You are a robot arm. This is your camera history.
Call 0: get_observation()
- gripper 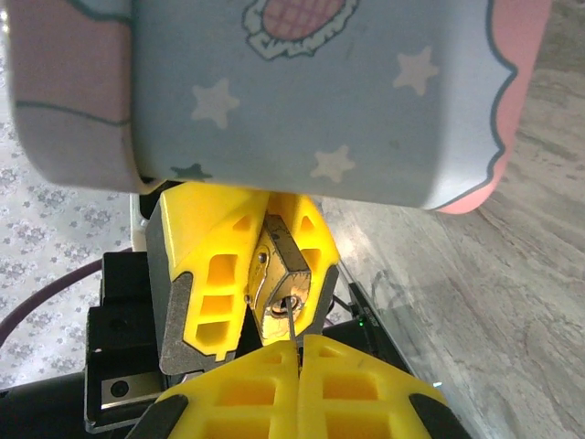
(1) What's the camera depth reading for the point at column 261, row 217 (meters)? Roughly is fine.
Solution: 0.11 m
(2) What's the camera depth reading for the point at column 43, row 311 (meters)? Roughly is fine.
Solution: 0.72 m
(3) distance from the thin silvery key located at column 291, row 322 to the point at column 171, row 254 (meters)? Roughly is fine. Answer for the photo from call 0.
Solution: 0.04 m
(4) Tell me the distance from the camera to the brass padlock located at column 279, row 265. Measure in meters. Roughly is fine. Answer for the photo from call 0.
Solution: 0.10 m
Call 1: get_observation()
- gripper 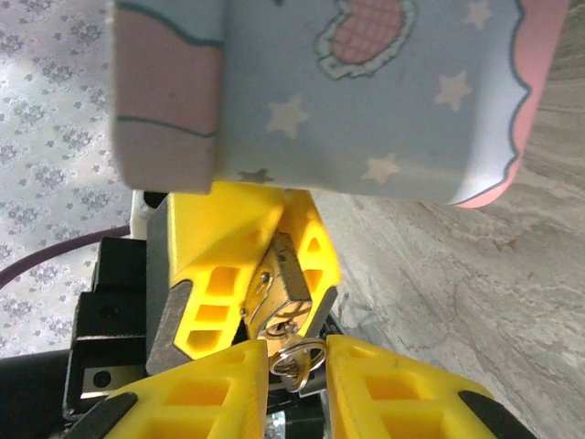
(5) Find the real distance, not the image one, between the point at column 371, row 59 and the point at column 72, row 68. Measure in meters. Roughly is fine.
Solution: 0.75 m
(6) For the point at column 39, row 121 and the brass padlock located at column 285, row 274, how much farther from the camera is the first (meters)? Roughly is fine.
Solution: 0.54 m
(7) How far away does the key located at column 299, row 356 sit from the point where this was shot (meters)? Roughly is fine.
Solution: 0.10 m
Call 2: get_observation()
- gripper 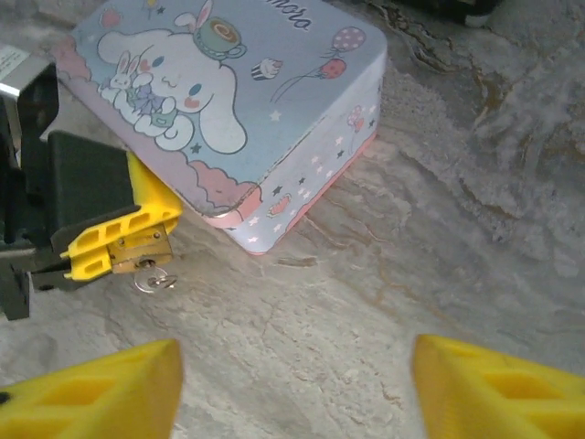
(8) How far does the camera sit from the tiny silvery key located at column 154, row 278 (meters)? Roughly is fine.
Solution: 0.23 m
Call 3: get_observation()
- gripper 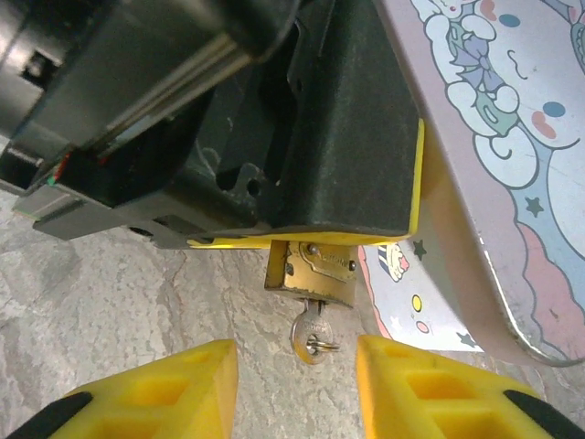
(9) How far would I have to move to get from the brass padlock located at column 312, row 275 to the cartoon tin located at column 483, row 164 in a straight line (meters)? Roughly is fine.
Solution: 0.06 m
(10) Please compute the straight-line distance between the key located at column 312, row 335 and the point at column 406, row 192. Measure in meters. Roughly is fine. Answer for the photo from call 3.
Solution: 0.05 m
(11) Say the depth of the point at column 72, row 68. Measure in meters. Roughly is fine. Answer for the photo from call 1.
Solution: 0.63 m
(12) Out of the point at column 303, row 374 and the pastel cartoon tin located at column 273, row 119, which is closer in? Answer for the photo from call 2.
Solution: the pastel cartoon tin located at column 273, row 119
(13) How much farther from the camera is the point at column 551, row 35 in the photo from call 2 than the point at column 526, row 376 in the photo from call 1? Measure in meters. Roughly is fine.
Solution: 0.11 m
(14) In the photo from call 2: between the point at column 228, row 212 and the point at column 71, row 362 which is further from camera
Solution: the point at column 71, row 362
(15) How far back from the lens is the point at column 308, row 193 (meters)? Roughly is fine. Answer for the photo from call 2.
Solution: 0.21 m
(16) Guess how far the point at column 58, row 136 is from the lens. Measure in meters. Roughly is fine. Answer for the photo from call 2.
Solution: 0.17 m
